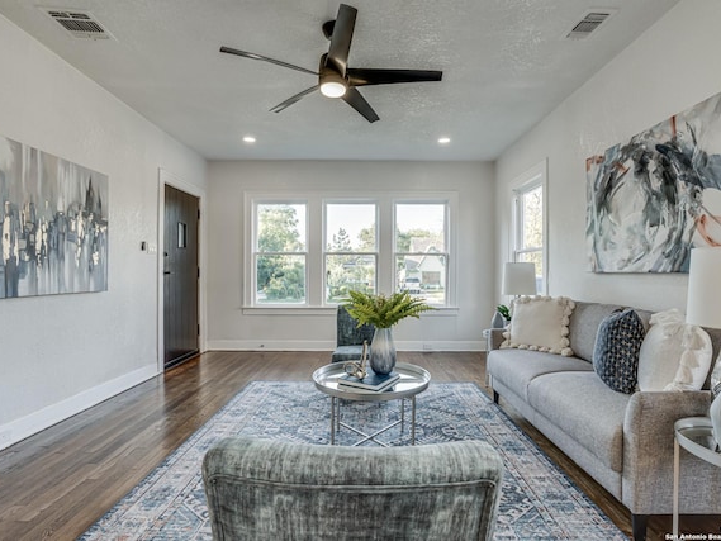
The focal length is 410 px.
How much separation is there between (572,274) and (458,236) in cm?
221

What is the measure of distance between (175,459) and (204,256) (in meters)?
3.65

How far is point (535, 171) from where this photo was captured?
4.34 metres

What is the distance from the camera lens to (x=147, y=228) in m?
4.37

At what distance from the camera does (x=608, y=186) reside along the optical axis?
2.99 metres

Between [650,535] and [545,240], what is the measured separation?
2891 mm

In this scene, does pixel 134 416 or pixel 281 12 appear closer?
pixel 281 12

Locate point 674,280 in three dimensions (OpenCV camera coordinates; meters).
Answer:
(1.87, 0.06, 2.40)

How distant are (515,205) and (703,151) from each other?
290cm

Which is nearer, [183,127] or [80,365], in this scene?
[80,365]

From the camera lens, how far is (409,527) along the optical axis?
2.22 feet

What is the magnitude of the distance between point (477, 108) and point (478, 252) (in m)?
2.33

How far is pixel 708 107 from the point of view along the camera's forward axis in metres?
2.13

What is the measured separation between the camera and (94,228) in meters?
3.49

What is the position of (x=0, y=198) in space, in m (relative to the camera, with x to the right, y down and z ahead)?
(-2.23, -0.45, 2.60)

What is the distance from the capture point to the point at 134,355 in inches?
163

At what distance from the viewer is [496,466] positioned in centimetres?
69

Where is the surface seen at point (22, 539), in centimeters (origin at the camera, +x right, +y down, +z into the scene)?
(-144, 114, 177)

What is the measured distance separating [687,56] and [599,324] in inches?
64.1

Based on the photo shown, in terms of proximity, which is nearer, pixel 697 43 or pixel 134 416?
pixel 697 43

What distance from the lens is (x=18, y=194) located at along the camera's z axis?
8.95ft

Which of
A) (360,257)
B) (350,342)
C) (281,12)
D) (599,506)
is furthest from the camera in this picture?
(360,257)

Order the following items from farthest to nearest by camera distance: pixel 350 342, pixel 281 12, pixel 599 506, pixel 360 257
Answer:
pixel 360 257
pixel 350 342
pixel 281 12
pixel 599 506
